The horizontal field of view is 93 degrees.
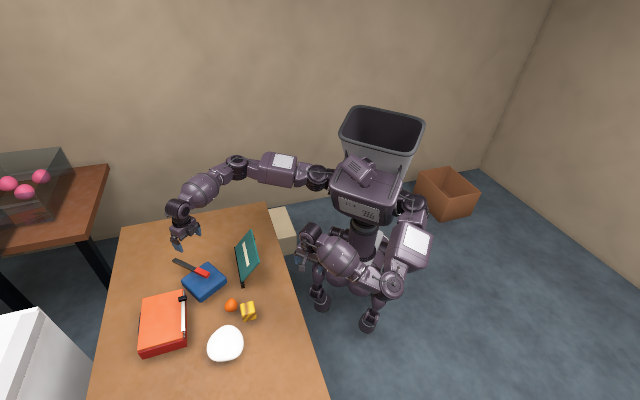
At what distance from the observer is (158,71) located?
1976mm

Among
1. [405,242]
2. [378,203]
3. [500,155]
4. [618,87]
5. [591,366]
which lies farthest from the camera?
[500,155]

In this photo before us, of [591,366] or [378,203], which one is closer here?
[378,203]

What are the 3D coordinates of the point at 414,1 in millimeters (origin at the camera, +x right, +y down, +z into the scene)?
(700, -1470, 2249)

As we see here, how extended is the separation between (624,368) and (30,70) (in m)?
4.065

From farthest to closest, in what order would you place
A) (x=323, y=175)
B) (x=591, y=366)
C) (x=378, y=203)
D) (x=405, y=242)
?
(x=591, y=366) > (x=323, y=175) > (x=378, y=203) > (x=405, y=242)

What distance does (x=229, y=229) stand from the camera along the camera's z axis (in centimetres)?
169.7

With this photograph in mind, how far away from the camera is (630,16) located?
2187 millimetres

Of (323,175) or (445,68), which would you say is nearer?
(323,175)

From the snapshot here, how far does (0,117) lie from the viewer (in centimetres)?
184.7

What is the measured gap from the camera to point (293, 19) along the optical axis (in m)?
2.054

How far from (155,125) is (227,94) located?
0.557 m

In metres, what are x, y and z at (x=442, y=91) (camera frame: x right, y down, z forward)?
(1.145, -1.014, 2.839)

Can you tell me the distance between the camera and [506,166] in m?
3.363

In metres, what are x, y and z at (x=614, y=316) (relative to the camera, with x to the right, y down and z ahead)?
(2.162, 0.855, 2.230)

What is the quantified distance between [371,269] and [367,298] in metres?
1.261

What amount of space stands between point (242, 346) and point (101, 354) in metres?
0.531

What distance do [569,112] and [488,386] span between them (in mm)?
2386

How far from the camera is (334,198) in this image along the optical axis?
55.98 inches

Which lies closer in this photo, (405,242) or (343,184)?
(405,242)

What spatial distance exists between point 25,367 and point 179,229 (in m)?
0.689

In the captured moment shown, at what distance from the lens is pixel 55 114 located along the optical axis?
6.337ft

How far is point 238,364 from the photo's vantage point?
115.0 centimetres
